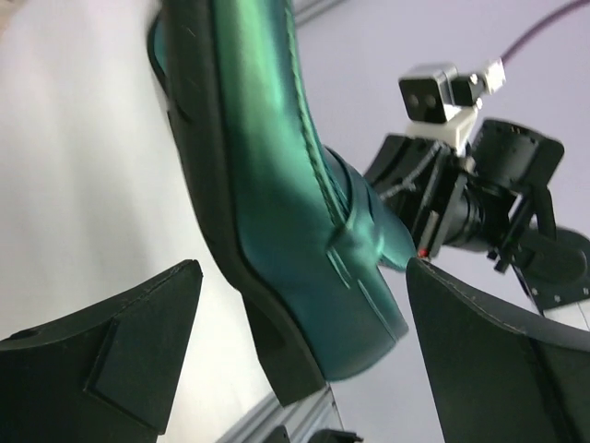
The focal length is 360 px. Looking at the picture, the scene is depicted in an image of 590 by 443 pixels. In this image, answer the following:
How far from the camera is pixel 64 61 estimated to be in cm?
41.6

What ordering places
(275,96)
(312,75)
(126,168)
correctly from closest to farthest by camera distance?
(275,96) < (126,168) < (312,75)

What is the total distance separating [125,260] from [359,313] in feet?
1.032

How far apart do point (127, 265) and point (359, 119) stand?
52.1cm

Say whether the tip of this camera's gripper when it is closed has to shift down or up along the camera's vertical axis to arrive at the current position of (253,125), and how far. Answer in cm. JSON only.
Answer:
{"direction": "up", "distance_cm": 5.3}

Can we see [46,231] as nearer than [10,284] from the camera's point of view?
No

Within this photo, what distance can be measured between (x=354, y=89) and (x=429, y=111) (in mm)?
481

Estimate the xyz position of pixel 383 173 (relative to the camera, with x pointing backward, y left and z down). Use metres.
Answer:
(-0.277, -0.065, -0.037)

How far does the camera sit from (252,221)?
14.7 cm

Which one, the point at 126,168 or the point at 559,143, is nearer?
the point at 559,143

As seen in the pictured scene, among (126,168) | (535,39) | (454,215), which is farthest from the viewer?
(535,39)

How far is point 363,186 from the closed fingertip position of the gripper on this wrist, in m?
0.056

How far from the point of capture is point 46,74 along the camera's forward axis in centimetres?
39.0

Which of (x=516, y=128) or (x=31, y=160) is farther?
(x=31, y=160)

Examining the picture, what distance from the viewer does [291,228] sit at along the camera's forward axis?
152mm

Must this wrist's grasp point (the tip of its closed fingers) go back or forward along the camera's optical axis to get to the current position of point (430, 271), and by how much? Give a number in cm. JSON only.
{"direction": "back", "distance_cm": 2.5}

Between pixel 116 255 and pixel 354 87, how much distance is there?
55.7cm

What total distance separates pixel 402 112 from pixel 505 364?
0.687 meters

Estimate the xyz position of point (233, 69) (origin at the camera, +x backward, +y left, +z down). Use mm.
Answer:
(-115, 21, -49)

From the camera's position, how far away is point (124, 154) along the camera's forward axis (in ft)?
1.492

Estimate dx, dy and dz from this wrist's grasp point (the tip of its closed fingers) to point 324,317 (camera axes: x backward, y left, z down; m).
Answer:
(-0.042, -0.012, 0.032)

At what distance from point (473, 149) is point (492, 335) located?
0.906ft

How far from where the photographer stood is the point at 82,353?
0.072m

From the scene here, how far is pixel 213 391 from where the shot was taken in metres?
0.464

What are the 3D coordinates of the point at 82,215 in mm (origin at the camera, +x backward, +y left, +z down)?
(-376, 229, -7)

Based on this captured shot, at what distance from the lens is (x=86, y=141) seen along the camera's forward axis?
16.07 inches

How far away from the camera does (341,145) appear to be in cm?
74.5
